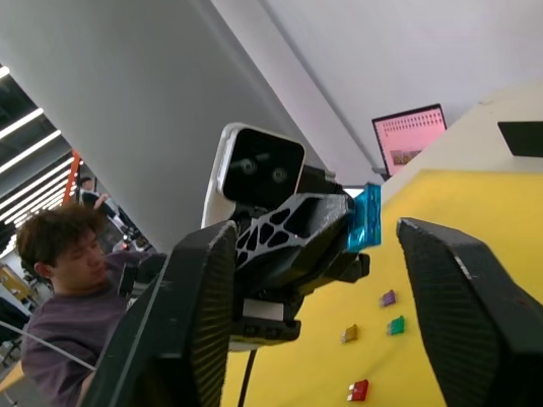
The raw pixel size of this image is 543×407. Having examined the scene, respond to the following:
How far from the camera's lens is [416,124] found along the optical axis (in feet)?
3.632

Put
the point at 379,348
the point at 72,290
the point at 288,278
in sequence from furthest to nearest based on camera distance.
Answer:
the point at 72,290 > the point at 379,348 > the point at 288,278

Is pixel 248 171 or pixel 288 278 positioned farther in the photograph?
pixel 248 171

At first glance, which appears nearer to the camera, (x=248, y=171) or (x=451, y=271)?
(x=451, y=271)

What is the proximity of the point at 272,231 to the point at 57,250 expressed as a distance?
1.145m

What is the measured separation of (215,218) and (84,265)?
1094 millimetres

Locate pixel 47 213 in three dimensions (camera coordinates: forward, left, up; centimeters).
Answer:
(113.9, 62.8, -2.9)

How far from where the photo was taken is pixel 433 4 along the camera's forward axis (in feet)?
2.864

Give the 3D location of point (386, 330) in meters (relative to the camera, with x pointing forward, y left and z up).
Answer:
(0.375, -0.108, -0.120)

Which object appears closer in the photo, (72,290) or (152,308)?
(152,308)

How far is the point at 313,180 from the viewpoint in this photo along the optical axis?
233 mm

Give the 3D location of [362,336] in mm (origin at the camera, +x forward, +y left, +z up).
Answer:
(388, -89, -129)

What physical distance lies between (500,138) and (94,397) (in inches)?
26.11

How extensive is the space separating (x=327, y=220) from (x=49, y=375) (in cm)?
106.8

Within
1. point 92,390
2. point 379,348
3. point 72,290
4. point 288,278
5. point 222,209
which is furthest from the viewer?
point 72,290

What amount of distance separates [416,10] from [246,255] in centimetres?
96.4

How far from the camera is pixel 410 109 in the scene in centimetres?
117.7

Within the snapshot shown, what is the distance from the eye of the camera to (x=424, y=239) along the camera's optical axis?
9.2 centimetres

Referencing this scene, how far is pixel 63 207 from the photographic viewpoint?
1.168m

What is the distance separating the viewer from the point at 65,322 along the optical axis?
3.571 ft

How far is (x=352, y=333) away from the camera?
395 millimetres

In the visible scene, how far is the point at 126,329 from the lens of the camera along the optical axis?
2.51 inches

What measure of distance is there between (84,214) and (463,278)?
49.22 inches
